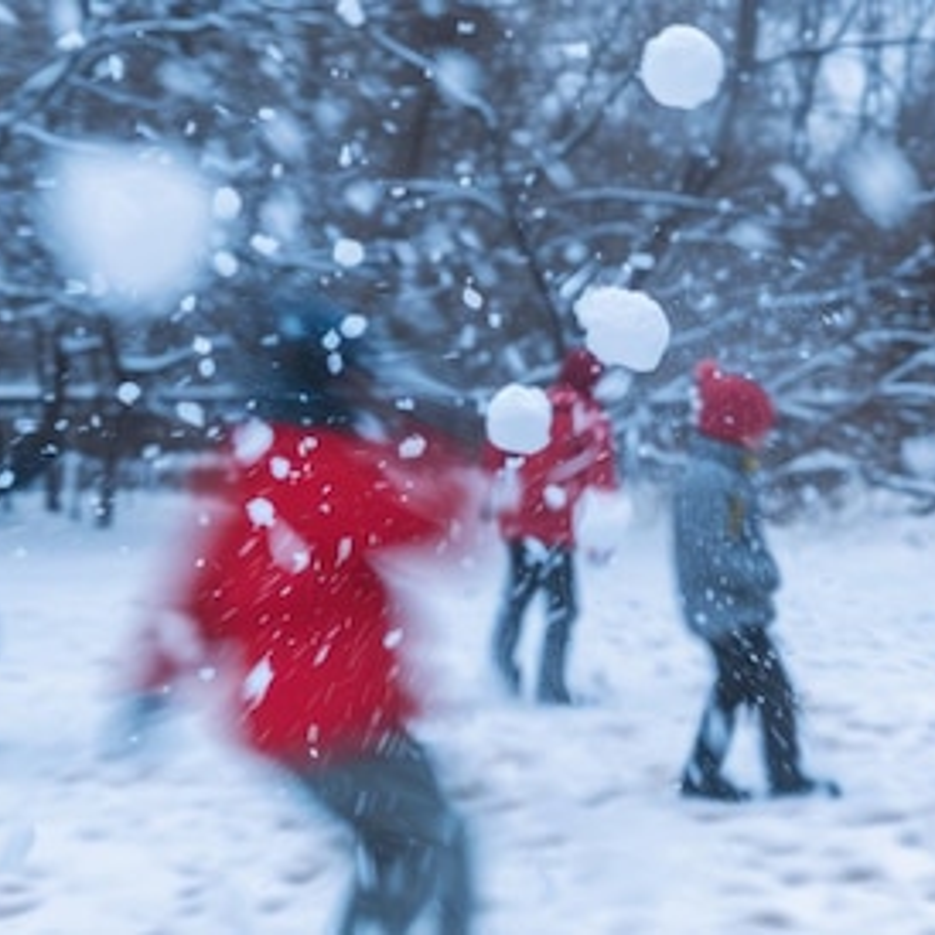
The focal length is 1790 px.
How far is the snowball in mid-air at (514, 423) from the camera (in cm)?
729.3
